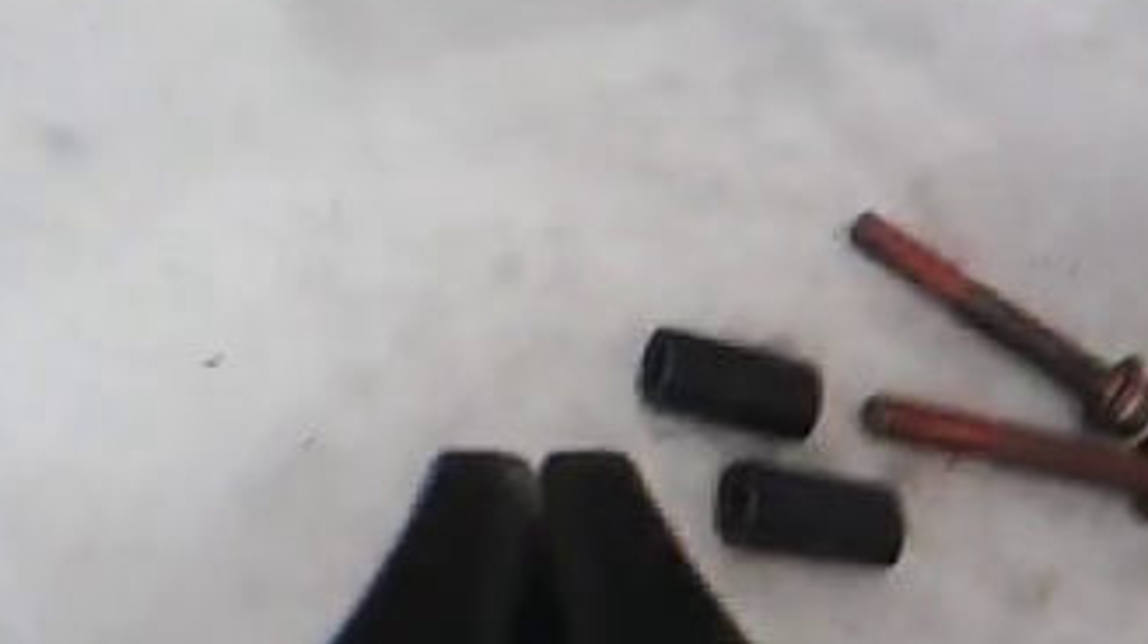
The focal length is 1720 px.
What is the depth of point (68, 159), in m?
0.336
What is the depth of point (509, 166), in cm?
37.1
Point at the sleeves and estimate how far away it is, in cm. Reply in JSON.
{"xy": [729, 379], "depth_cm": 34.7}
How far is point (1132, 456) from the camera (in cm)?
37.4
